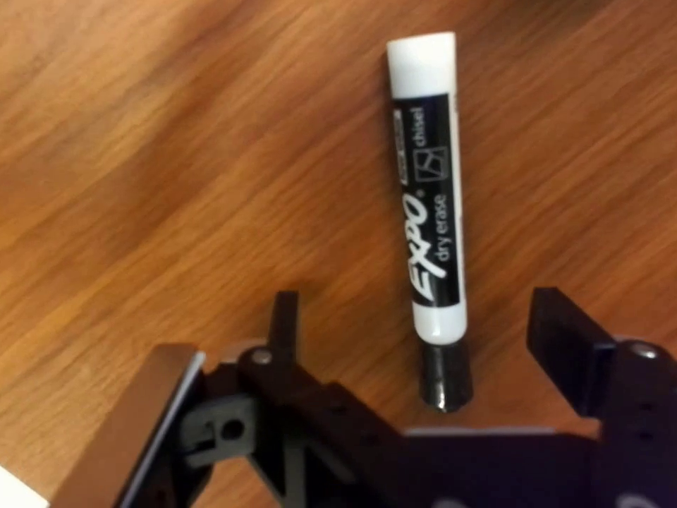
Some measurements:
the depth at the marker? Don't guess: give "null" if it isn't shown. 5.6 in.
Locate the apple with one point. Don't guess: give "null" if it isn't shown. null
how far away is point x=475, y=294 from the camera in this shot Point x=475, y=294 sits about 6.8 in away.
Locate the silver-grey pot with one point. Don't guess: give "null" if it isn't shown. null
